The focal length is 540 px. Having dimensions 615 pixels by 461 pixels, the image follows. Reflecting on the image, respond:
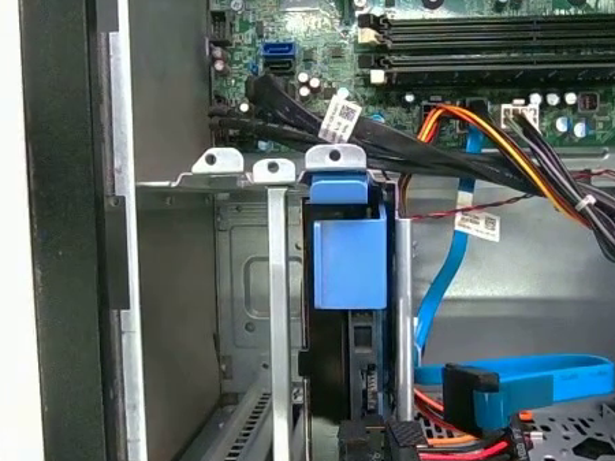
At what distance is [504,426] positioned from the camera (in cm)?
16.6

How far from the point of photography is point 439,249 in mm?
308

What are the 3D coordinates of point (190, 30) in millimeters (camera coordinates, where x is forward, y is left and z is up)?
(268, 56, 97)

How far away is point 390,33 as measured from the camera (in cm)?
28.2

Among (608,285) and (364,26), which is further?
(608,285)

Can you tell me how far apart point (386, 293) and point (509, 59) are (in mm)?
176

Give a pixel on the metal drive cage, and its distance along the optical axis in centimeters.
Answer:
(250, 300), 32.3 centimeters

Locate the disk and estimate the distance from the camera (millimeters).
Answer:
(351, 260), 158 millimeters

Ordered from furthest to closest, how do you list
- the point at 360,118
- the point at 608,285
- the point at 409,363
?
the point at 608,285 → the point at 360,118 → the point at 409,363

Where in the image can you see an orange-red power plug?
[518,446]

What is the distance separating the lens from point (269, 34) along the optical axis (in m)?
0.297

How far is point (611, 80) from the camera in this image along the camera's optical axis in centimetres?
27.1

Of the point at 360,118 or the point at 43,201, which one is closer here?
the point at 43,201

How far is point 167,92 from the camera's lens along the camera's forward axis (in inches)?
9.17

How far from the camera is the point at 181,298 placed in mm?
254

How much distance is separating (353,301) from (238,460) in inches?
4.28

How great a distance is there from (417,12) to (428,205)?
0.341 feet

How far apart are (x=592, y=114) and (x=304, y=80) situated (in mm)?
154

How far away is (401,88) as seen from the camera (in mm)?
287

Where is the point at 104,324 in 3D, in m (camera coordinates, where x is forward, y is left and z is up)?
(0.153, 0.056, -0.026)

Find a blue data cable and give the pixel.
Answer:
[536, 382]
